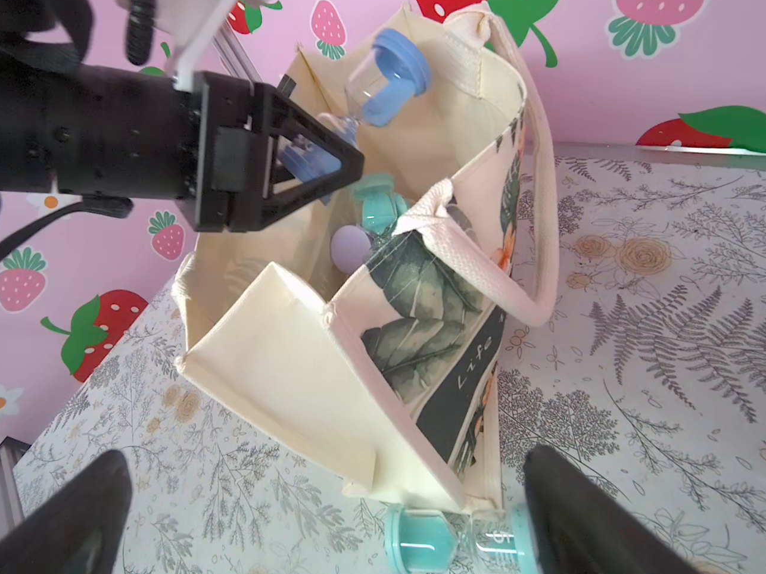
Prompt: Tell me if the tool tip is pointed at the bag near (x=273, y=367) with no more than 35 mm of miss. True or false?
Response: False

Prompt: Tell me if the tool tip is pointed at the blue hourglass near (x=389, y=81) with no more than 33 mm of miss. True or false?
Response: False

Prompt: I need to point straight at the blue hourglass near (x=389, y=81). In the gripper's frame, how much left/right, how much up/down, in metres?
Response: Right: 0.040 m, then up: 0.061 m

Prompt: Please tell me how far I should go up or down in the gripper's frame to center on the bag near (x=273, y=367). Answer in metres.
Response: Down: 0.069 m

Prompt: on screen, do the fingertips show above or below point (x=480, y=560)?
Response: Above

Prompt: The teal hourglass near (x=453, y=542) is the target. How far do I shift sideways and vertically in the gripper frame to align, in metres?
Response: Right: 0.092 m, then down: 0.220 m

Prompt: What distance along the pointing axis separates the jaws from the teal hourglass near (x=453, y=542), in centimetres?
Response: 10.8 cm

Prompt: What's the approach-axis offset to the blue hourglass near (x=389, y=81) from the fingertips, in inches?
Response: 8.4 in

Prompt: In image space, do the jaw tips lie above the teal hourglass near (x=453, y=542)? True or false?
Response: True

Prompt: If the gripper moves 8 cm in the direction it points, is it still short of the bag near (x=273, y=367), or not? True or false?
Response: True

